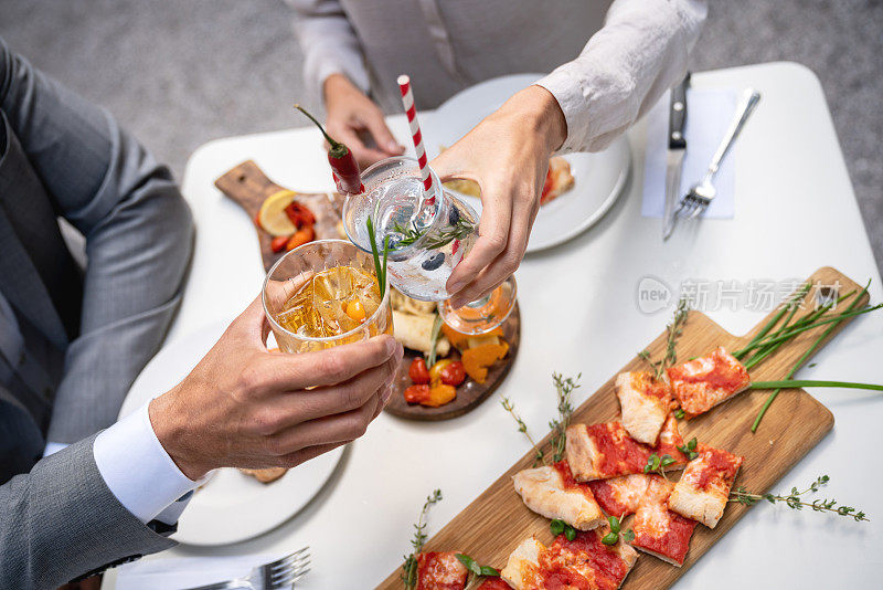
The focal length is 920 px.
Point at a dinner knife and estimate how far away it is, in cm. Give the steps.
Pixel: (676, 154)
Endpoints: (667, 238), (689, 72)
Apparent size = √((689 - 667)² + (238 - 72)²) = 167 px
Actual size ≈ 18.6 cm
Depth = focal length · actual size / apparent size = 920 · 18.6 / 167 = 102.5 cm
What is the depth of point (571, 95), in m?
0.882
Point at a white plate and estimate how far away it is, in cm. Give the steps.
Pixel: (227, 485)
Endpoints: (157, 355), (269, 529)
Apparent size = √((269 - 157)² + (529 - 355)²) = 207 px
Actual size ≈ 20.6 cm
Depth = focal length · actual size / apparent size = 920 · 20.6 / 207 = 91.6 cm
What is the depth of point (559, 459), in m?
0.901
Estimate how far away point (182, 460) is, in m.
0.804
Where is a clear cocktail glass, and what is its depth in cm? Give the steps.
Pixel: (423, 241)
Endpoints: (365, 170), (493, 327)
Apparent size = √((493 - 365)² + (327 - 170)²) = 203 px
Actual size ≈ 17.5 cm
Depth = focal length · actual size / apparent size = 920 · 17.5 / 203 = 79.3 cm
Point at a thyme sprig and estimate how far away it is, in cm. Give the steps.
Pixel: (799, 501)
Endpoints: (730, 493), (866, 515)
Apparent size = √((866 - 730)² + (515 - 493)²) = 138 px
Actual size ≈ 12.7 cm
Depth = focal length · actual size / apparent size = 920 · 12.7 / 138 = 84.7 cm
